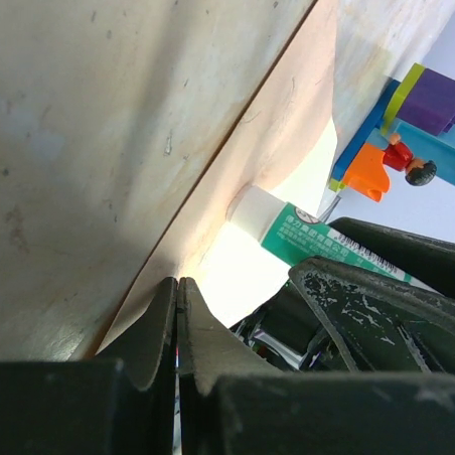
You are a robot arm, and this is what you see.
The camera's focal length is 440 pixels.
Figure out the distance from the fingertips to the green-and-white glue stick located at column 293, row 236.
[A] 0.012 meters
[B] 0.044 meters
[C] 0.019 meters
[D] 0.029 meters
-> B
